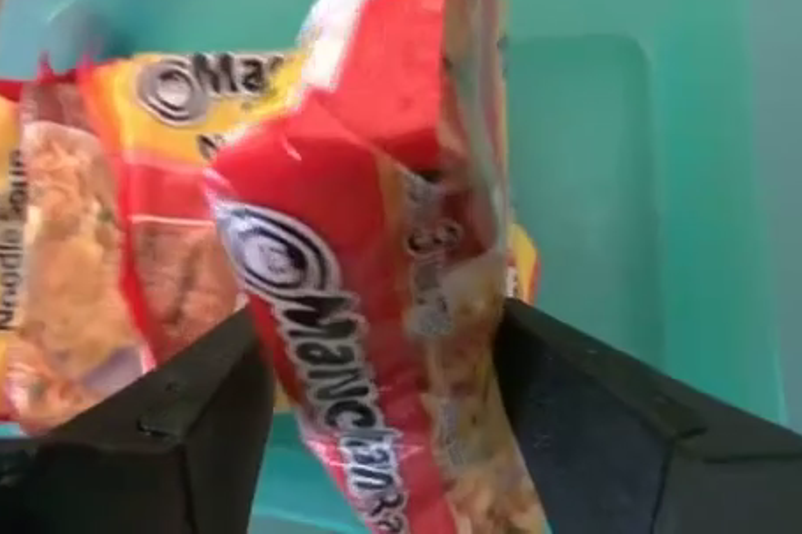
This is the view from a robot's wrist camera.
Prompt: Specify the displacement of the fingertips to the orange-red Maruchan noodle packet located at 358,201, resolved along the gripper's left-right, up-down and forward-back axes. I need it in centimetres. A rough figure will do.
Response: Move the gripper 1 cm left, 3 cm up and 3 cm back.

